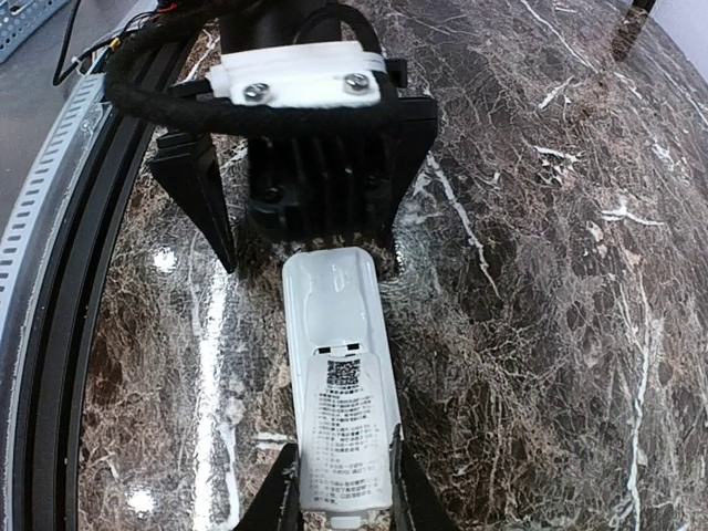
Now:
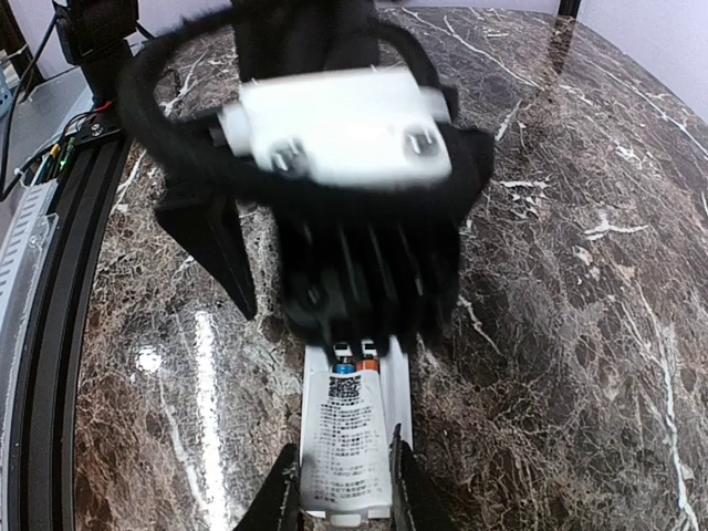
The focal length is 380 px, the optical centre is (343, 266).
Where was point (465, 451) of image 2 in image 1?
[448, 374]
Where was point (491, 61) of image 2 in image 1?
[553, 33]
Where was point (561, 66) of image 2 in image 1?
[620, 55]
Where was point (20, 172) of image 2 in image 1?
[77, 60]
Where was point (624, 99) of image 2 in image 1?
[674, 102]
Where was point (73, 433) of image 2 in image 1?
[100, 299]
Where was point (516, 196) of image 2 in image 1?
[545, 162]
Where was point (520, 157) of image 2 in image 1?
[558, 129]
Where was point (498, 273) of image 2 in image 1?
[513, 226]
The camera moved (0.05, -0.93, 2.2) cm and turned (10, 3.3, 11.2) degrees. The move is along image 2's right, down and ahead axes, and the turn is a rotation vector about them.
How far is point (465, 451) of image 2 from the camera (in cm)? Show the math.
Same point in image 1: (448, 374)
Lens distortion: too large to triangulate
Depth ~ 15.9 cm
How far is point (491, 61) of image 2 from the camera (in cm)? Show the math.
Same point in image 1: (553, 33)
Lens distortion: too large to triangulate
Depth ~ 37.5 cm
